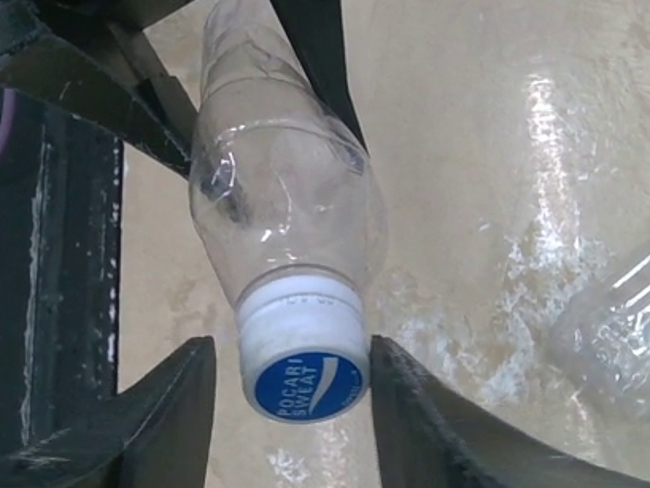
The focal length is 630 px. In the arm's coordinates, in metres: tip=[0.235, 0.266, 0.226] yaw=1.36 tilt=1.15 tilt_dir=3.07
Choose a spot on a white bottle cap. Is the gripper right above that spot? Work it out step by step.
White bottle cap: pixel (304, 339)
Spot straight below the gripper: (291, 351)
Error right in the picture ≈ 0.007 m
Error up in the picture ≈ 0.000 m
Picture right, in the arm's axes = (cos(yaw), sin(yaw)) = (cos(1.36), sin(1.36)) = (0.209, 0.978)
Picture up, in the arm's axes = (-sin(yaw), cos(yaw)) = (-0.978, 0.209)
Move = error right × picture right + error up × picture up = 0.007 × (0.209, 0.978) + 0.000 × (-0.978, 0.209) = (0.001, 0.007) m
New position = tip + move = (0.235, 0.266) + (0.001, 0.007) = (0.236, 0.273) m
Distance to move = √(0.001² + 0.007²) = 0.007 m
Lined up (within 0.02 m)? 0.007 < 0.02, so yes
